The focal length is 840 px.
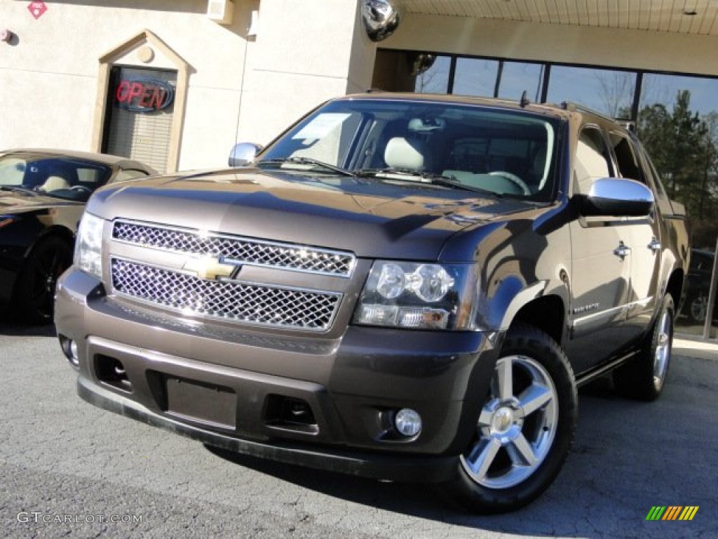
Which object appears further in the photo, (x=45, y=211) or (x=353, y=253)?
(x=45, y=211)

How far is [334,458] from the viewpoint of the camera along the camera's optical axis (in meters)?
2.91

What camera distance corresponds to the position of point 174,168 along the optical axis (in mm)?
12859

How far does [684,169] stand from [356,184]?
26.6ft

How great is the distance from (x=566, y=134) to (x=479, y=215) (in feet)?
4.01

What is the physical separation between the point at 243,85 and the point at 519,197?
8900 millimetres

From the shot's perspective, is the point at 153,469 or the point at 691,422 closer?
the point at 153,469

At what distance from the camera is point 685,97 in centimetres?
1091

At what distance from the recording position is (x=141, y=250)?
319cm

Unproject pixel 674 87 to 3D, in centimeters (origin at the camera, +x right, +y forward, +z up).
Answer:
(413, 1098, 238)

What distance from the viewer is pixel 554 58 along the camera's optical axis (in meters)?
11.5

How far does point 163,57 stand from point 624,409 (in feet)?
32.1

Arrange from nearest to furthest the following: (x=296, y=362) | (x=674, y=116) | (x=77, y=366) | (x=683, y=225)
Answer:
(x=296, y=362) → (x=77, y=366) → (x=683, y=225) → (x=674, y=116)

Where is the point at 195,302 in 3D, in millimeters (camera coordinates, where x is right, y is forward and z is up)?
(-589, 3039, -120)

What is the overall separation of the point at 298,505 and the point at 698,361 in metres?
6.37

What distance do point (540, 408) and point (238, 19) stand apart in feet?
34.6

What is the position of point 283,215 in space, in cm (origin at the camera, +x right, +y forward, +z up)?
(-27, 297, 19)

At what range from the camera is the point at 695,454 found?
182 inches

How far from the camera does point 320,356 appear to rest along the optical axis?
2.81 meters

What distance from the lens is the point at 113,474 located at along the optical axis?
343 cm

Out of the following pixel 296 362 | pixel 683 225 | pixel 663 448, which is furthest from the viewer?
pixel 683 225

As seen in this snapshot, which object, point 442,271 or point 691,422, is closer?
point 442,271

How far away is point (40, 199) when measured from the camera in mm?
6828
